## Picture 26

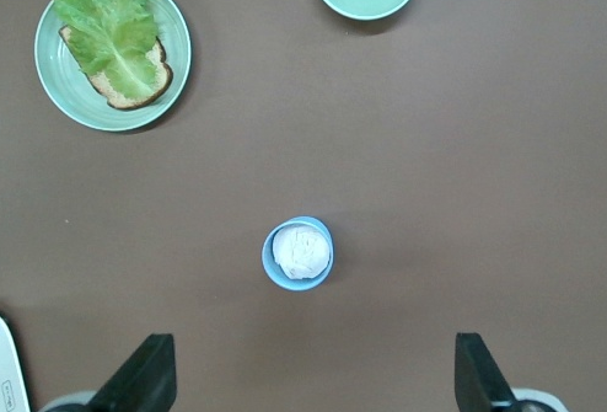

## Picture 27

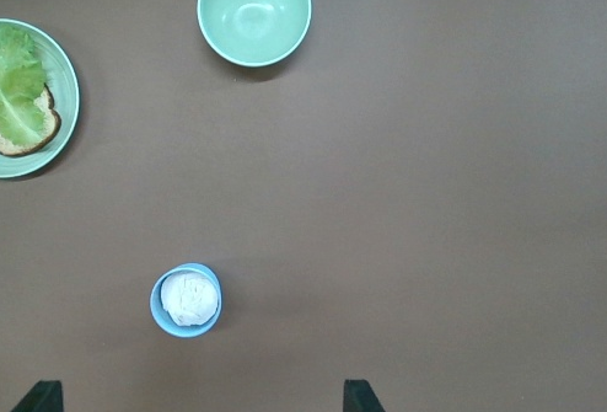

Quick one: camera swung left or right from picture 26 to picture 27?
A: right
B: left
A
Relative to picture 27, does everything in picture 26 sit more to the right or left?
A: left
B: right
B
